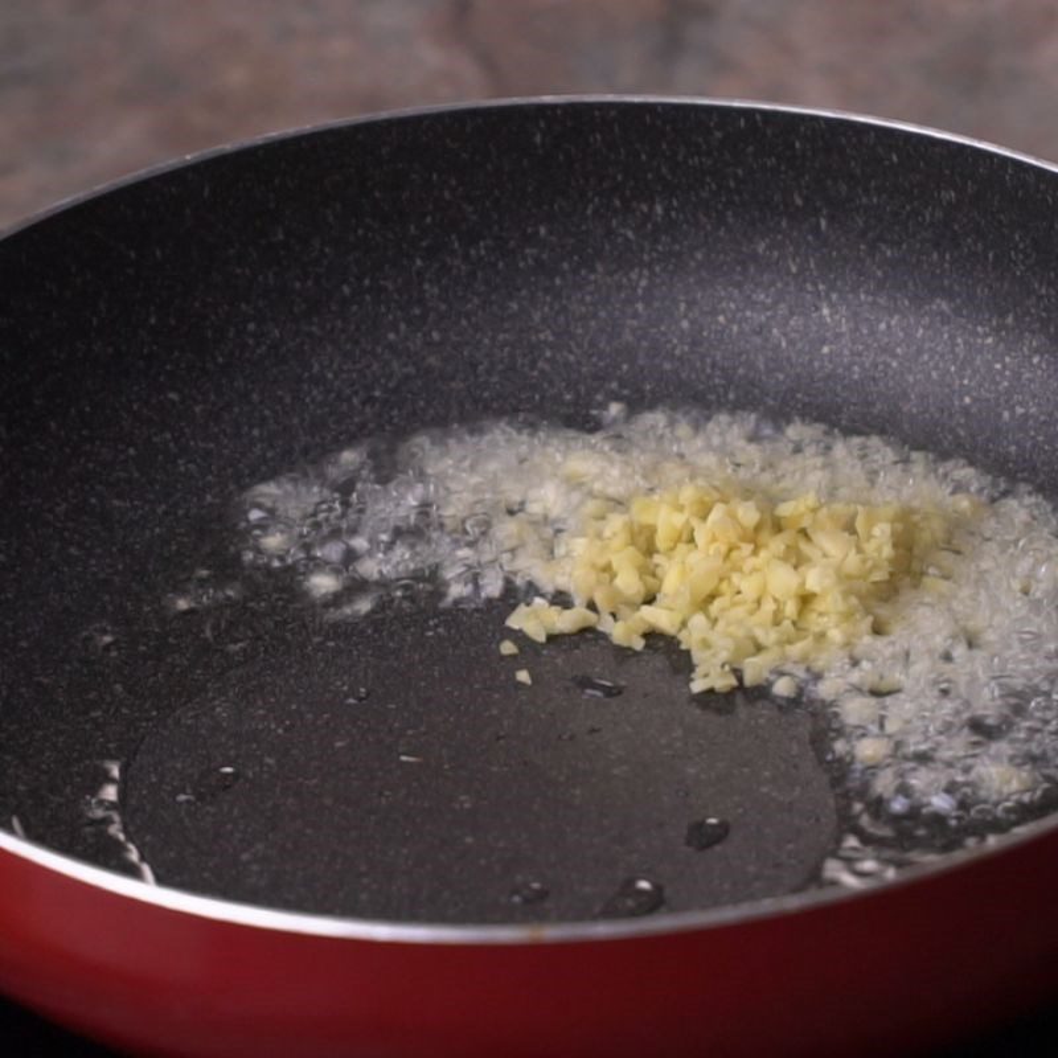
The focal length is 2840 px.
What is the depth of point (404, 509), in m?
0.603
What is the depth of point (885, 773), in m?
0.520
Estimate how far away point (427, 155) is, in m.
0.661
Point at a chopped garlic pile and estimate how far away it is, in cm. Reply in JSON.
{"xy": [737, 575], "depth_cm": 55.6}
